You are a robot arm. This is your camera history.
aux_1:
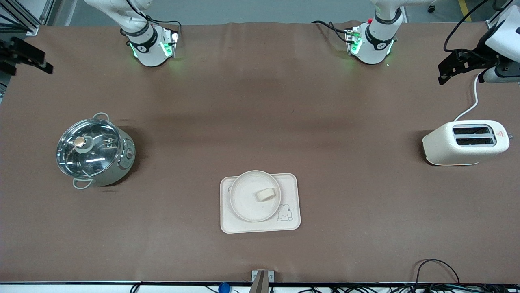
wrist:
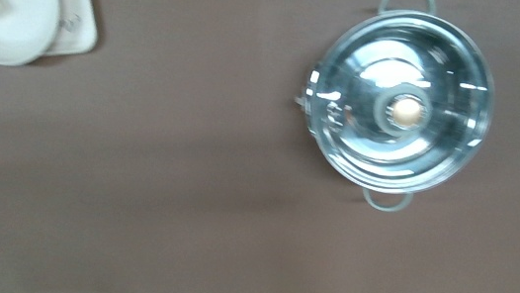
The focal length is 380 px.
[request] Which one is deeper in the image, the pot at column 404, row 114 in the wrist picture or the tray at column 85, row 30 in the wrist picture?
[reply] The tray lies farther out.
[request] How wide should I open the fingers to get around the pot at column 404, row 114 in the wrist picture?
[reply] Somewhere near 0.267 meters.
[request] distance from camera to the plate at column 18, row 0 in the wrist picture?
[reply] Roughly 0.634 meters.
